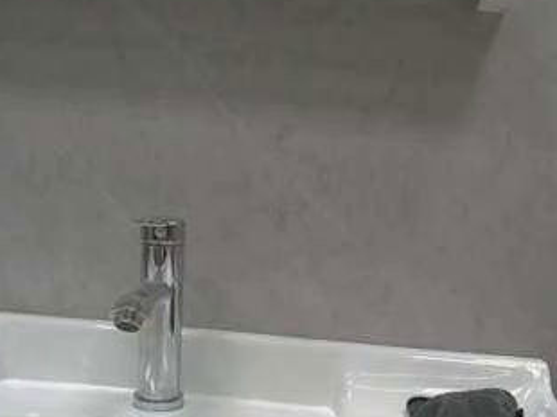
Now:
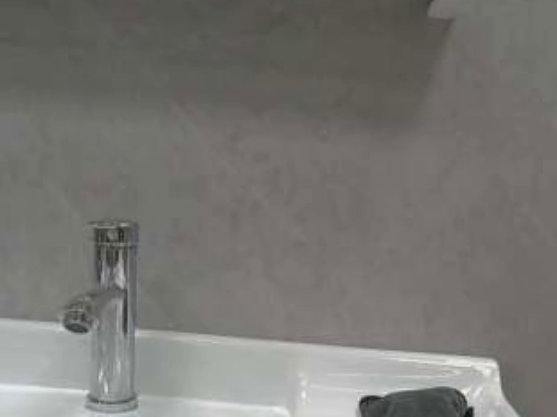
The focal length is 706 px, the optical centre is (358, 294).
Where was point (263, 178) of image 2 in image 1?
[309, 176]
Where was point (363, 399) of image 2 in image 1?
[411, 400]
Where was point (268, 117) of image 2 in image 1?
[315, 114]
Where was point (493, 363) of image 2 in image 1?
[542, 364]
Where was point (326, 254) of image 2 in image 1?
[372, 252]
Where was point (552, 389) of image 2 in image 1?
out of view
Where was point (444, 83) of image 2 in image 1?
[494, 78]
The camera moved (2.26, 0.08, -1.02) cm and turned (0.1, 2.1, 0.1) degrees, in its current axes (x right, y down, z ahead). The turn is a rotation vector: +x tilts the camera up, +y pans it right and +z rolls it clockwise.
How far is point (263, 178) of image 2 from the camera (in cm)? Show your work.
Match in image 1: (309, 176)
Lens distortion: small
Without the rotation = (309, 176) rotated by (-0.1, -2.1, -0.1) degrees = (283, 177)
Parallax in x = 283 − 263 = 20 px
Pixels from centre = 283 − 358 = -75 px
Depth = (focal length × move right − pixels from centre × move ahead) ÷ parallax = (706 × 2.26 − (-75) × (-1.02)) ÷ 20 = (1595.56 − 76.5) ÷ 20 = 1519.06 ÷ 20 = 76.0 cm
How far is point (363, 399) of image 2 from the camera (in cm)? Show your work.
Match in image 1: (411, 400)
Lens distortion: small
Without the rotation = (411, 400) rotated by (-0.1, -2.1, -0.1) degrees = (385, 401)
Parallax in x = 385 − 363 = 22 px
Pixels from centre = 385 − 358 = 27 px
Depth = (focal length × move right − pixels from centre × move ahead) ÷ parallax = (706 × 2.26 − 27 × (-1.02)) ÷ 22 = (1595.56 − (-27.54)) ÷ 22 = 1623.1 ÷ 22 = 73.8 cm
